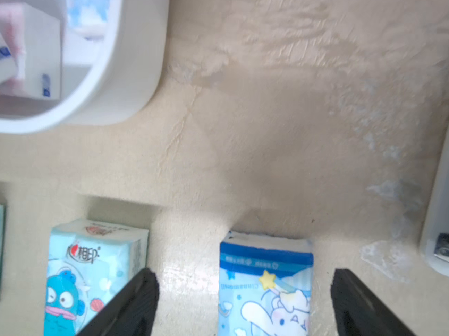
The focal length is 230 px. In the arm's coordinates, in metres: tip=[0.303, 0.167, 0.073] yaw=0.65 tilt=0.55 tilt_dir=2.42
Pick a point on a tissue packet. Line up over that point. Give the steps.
Tissue packet: pixel (265, 276)
Where the gripper would land: (253, 254)
Gap right in the image ≈ 0.006 m
Gap up in the image ≈ -0.010 m
Image right, in the arm's axes = (cos(yaw), sin(yaw)) = (cos(0.65), sin(0.65)) = (0.796, 0.605)
Image up, in the arm's axes = (-sin(yaw), cos(yaw)) = (-0.605, 0.796)
Move = gap right × image right + gap up × image up = 0.006 × (0.796, 0.605) + (-0.010) × (-0.605, 0.796) = (0.011, -0.004) m
Goal = tip + move = (0.303, 0.167) + (0.011, -0.004) = (0.314, 0.163) m
Distance to move = √(0.011² + (-0.004)²) = 0.012 m
Lined up already (within 0.02 m)? 0.012 < 0.02, so yes
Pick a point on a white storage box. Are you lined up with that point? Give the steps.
White storage box: pixel (110, 71)
Where the gripper would land: (253, 254)
Gap right in the image ≈ -0.061 m
Gap up in the image ≈ 0.084 m
Image right, in the arm's axes = (cos(yaw), sin(yaw)) = (cos(0.65), sin(0.65)) = (0.796, 0.605)
Image up, in the arm's axes = (-sin(yaw), cos(yaw)) = (-0.605, 0.796)
Move = gap right × image right + gap up × image up = -0.061 × (0.796, 0.605) + 0.084 × (-0.605, 0.796) = (-0.099, 0.030) m
Goal = tip + move = (0.303, 0.167) + (-0.099, 0.030) = (0.204, 0.197) m
Distance to move = √((-0.099)² + 0.030²) = 0.103 m
Lined up (within 0.02 m)? 0.103 ≥ 0.02, so no
